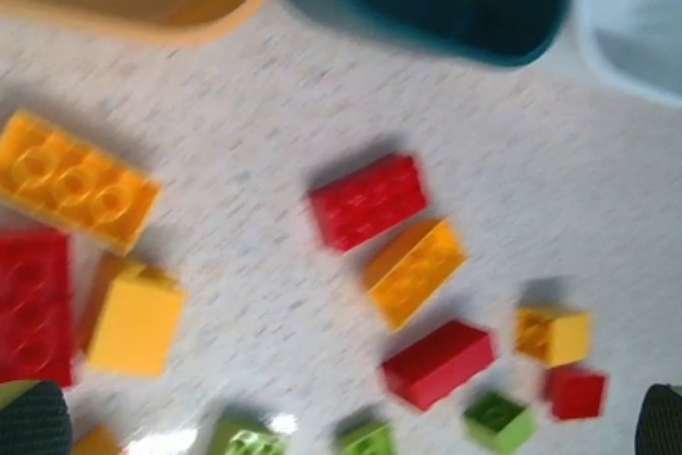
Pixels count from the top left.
[request] Of the red lego seen at (372, 199) or the orange-yellow lego seen at (132, 311), which one would someone be wrong to call the one on the left in this photo?
[reply] The red lego.
[request] Using column numbers that increase to the right, is the column of the orange-yellow lego seen at (132, 311) the bigger number compared with the red lego seen at (372, 199)?
[reply] No.
[request] Is there more horizontal room between the yellow lego seen at (45, 172) and the left edge of the photo than between it and the right edge?
[reply] No.
[request] Suppose you stand behind the camera facing the same way. Which shoulder, left or right, is the yellow lego seen at (45, 172) farther from?
[reply] Right.
